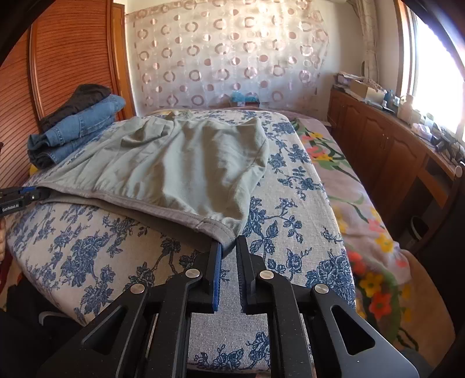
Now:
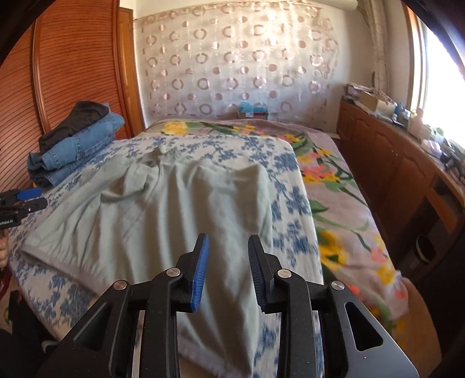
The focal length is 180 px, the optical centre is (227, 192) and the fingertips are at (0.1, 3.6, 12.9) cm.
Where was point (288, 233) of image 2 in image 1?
[294, 175]
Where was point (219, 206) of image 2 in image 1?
[227, 143]
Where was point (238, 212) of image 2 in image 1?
[244, 147]
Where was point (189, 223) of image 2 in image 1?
[198, 158]
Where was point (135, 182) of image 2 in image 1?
[154, 131]
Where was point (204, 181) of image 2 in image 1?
[212, 127]
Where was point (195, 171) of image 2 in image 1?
[204, 123]
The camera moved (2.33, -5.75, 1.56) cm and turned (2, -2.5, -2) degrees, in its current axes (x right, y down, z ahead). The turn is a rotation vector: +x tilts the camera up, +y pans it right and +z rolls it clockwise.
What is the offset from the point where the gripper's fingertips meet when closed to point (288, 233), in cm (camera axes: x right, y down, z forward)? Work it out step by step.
Same point in image 1: (294, 175)
Lens distortion: too large to triangulate
Depth ≈ 19.3 cm
Right of the camera ≈ 6.9 cm
Down from the camera ≈ 4.6 cm
Offset = (right, down, depth) − fingertips = (6.9, 4.6, 19.3) − (0.1, 3.6, 12.9) = (6.8, 1.0, 6.4) cm
Between the fingers? no
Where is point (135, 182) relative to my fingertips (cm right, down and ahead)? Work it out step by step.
Same point in image 1: (154, 131)
Lens distortion: too large to triangulate
Depth ≈ 24.6 cm
Right of the camera ≈ -14.0 cm
Down from the camera ≈ -1.5 cm
Offset = (right, down, depth) − fingertips = (-14.0, -1.5, 24.6) − (0.1, 3.6, 12.9) = (-14.1, -5.1, 11.7) cm
Between the fingers? no
